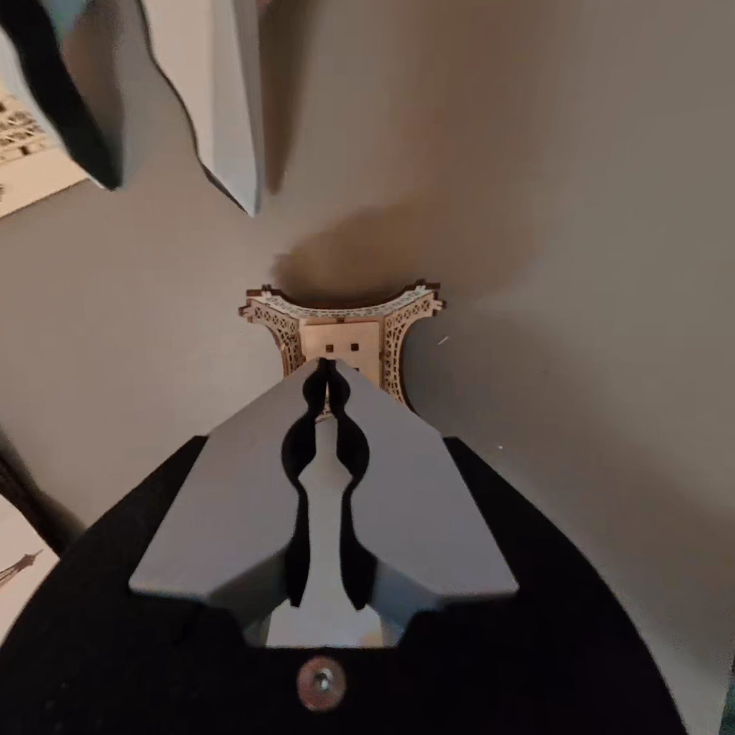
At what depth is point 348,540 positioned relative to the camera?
2.91 inches

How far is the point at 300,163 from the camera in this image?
0.544 feet

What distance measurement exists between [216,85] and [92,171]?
0.239 ft

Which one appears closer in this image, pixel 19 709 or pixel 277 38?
pixel 19 709

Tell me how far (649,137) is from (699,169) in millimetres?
25

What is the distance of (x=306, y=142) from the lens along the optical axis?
0.537 feet

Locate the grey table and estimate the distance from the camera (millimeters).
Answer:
(574, 234), 184 millimeters

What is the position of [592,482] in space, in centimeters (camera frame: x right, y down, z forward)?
(11.8, 6.3, 22.8)

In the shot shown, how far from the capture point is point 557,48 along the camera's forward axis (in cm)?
16.3

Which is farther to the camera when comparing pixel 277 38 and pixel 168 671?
pixel 277 38

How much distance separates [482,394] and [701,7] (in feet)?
0.497

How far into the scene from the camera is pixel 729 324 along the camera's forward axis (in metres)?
0.203

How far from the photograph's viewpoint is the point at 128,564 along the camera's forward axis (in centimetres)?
6.1

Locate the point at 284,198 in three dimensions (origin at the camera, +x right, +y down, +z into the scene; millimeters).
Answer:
(-35, -68, 169)

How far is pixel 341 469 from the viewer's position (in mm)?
213

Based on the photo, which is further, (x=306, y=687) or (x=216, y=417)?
(x=216, y=417)

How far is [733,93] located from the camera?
0.566 feet

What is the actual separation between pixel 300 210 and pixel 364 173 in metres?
0.029
